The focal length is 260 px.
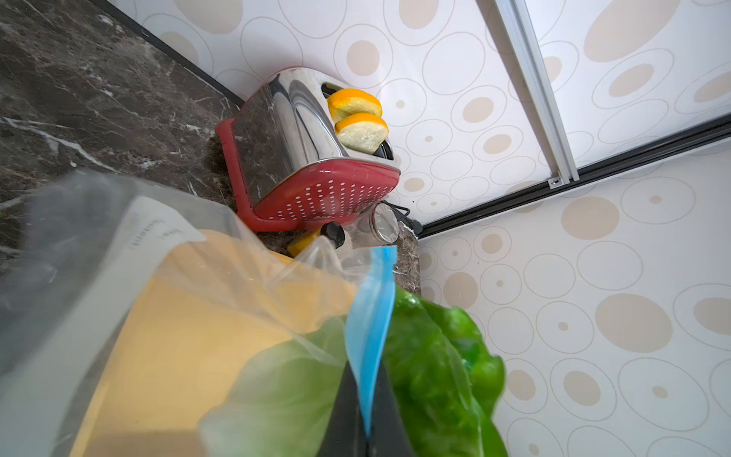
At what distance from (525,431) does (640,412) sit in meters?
0.21

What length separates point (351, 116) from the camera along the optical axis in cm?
35.1

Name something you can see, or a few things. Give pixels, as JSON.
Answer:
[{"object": "zipper bag", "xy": [371, 316]}]

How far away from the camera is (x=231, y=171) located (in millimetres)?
394

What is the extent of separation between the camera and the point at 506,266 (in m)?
0.71

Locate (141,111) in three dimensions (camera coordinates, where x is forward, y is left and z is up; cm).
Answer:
(35.5, 30.8, 15.3)

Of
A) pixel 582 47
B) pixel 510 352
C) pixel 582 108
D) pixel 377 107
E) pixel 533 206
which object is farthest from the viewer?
pixel 533 206

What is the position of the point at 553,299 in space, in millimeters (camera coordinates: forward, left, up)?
(610, -455, -159)

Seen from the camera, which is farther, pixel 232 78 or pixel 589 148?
pixel 589 148

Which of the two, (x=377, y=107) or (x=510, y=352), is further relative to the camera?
(x=510, y=352)

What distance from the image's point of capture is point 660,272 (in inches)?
19.79

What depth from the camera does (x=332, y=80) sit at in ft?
1.25

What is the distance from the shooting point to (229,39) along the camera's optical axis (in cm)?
42.8

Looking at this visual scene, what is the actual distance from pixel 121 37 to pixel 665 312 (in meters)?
1.00

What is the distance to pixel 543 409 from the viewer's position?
553 millimetres

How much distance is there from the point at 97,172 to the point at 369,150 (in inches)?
13.96

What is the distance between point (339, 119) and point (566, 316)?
0.64m

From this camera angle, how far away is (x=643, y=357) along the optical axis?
0.48 m
